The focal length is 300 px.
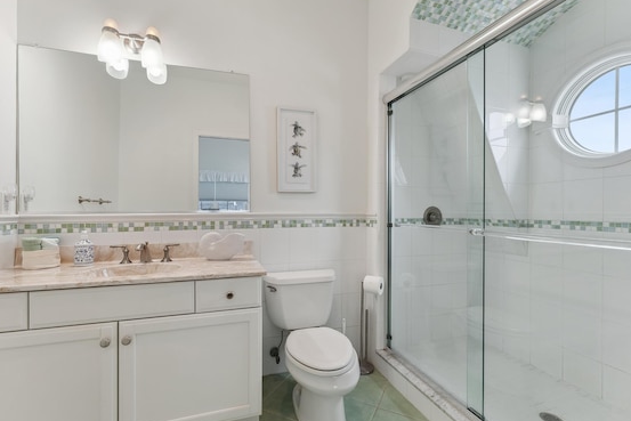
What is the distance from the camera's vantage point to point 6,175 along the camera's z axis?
152 centimetres

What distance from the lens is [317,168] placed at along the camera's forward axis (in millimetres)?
2172

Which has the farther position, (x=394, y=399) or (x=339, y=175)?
(x=339, y=175)

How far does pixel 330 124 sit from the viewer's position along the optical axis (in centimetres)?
221

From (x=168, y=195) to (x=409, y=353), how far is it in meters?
1.87

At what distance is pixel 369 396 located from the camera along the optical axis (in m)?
1.83

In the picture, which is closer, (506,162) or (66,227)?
(66,227)

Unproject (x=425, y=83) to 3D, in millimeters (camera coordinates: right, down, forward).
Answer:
(688, -797, 1941)

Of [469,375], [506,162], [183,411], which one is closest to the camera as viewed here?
[183,411]

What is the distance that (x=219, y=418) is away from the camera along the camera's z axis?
1404mm

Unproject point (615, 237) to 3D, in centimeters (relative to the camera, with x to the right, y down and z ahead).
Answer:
(160, 15, 165)

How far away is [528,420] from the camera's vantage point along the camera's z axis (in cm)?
147

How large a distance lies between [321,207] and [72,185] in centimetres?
150

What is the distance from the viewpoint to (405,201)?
2.19 metres

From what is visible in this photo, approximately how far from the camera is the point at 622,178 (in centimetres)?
164

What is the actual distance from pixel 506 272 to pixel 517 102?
108cm

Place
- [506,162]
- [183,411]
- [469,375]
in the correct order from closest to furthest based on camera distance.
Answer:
[183,411] < [469,375] < [506,162]

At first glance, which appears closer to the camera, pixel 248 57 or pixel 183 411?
pixel 183 411

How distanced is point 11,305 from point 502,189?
2522 mm

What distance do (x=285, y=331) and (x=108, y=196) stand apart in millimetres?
1382

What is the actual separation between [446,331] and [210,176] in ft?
5.94

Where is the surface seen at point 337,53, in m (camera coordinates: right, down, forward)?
(0.16, -1.14, 2.23)

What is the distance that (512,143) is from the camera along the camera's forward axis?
2.00 metres
